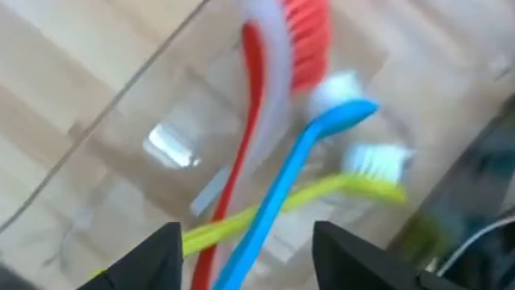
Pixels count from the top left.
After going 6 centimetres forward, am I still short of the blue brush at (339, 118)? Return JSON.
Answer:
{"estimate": true}
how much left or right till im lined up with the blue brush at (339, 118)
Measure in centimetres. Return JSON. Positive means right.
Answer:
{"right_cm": 5.8}
